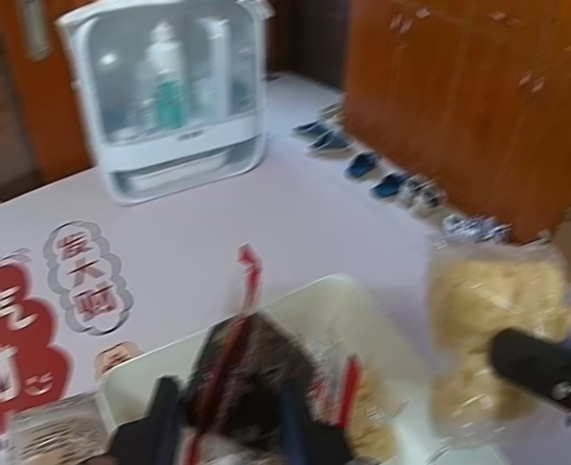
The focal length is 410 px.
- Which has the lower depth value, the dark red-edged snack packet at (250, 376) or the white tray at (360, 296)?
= dark red-edged snack packet
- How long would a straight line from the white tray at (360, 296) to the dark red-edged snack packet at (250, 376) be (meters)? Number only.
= 0.274
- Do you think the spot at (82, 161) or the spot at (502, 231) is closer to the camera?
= spot at (82, 161)
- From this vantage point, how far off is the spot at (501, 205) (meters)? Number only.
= 1.691
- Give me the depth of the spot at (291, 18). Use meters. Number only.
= 3.038
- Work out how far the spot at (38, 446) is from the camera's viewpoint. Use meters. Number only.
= 0.250
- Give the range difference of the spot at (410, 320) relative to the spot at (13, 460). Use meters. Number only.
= 0.224
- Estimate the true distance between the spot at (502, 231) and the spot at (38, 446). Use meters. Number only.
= 1.858
